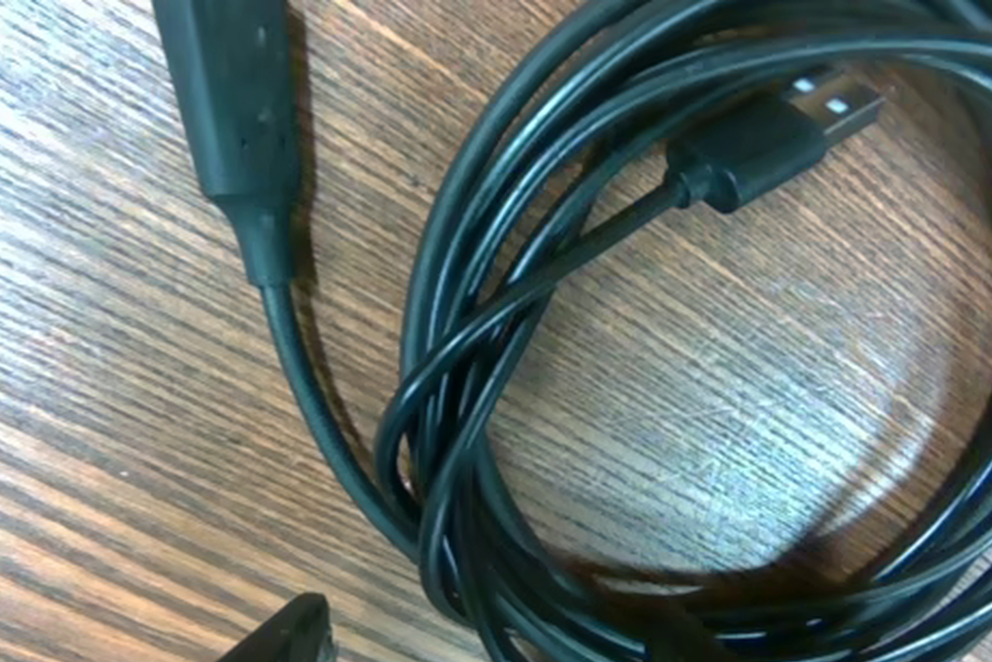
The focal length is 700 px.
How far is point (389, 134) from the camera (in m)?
0.099
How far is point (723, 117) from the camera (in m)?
0.095
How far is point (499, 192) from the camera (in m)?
0.089
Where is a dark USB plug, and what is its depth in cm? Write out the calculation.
Location: (758, 143)
Edge pixels: (752, 97), (795, 174)
Size in pixels = sqrt((795 - 752)^2 + (174 - 97)^2) = 88 px
Physical size: about 1.2 cm
Distance = focal length * physical size / size in pixels = 700 * 1.2 / 88 = 9.5 cm
